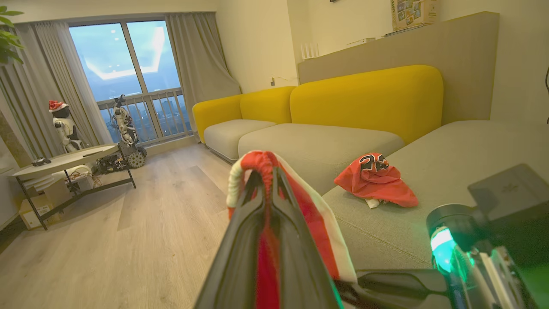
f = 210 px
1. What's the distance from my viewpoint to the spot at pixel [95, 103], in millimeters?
2962 mm
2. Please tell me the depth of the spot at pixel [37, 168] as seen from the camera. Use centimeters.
155.9 cm
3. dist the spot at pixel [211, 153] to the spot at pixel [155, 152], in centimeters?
124.9 cm
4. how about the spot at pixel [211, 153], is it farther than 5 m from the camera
Nope
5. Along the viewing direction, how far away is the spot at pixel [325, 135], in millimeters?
1235 mm
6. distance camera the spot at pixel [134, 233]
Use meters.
1.285 m
